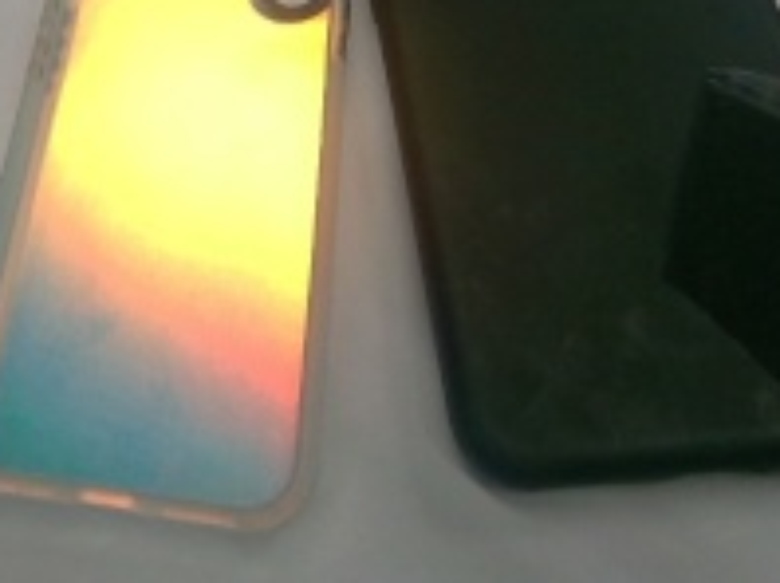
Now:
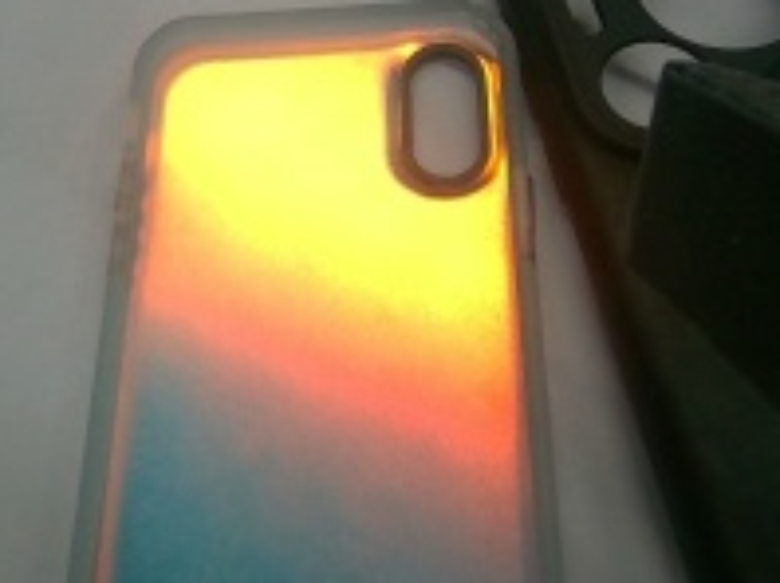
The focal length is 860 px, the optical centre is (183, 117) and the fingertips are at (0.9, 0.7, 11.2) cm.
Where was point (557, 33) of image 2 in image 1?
out of view
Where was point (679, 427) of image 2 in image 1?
[422, 166]
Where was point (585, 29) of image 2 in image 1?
out of view
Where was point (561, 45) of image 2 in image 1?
out of view
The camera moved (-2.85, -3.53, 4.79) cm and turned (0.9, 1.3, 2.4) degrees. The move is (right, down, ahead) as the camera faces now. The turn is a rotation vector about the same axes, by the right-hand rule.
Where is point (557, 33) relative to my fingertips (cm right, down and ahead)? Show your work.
Same point in image 1: out of view, so can't triangulate
Estimated depth ≈ 15.4 cm
Right of the camera = (x − centre x) × depth ÷ focal length = (557 − 183) × 15.4 ÷ 860 = 6.7 cm
Down from the camera = (y − centre y) × depth ÷ focal length = (33 − 117) × 15.4 ÷ 860 = -1.5 cm
From the fingertips = (right, down, depth) − fingertips = (6.7, -1.5, 15.4) − (0.9, 0.7, 11.2) = (5.8, -2.2, 4.2) cm
Would the fingertips close on that exact spot? no
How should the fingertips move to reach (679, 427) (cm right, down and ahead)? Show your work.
Same point in image 1: (422, 166)
Lens distortion: small
With the camera's turn undone = (422, 166) rotated by (-0.9, -1.3, -2.4) degrees = (403, 170)
Shift in x = 403 − 679 = -276 px
Pixels from centre = 403 − 183 = 220 px
Depth = (focal length × move right − pixels from centre × move ahead) ÷ shift = (860 × (-2.85) − 220 × 4.79) ÷ (-276) = (-2451 − 1053.8) ÷ (-276) = -3504.8 ÷ (-276) = 12.7 cm
Right of the camera = (x − centre x) × depth ÷ focal length = (679 − 183) × 12.7 ÷ 860 = 7.3 cm
Down from the camera = (y − centre y) × depth ÷ focal length = (427 − 117) × 12.7 ÷ 860 = 4.6 cm
From the fingertips = (right, down, depth) − fingertips = (7.3, 4.6, 12.7) − (0.9, 0.7, 11.2) = (6.4, 3.9, 1.5) cm
Would the fingertips close on that exact spot? no
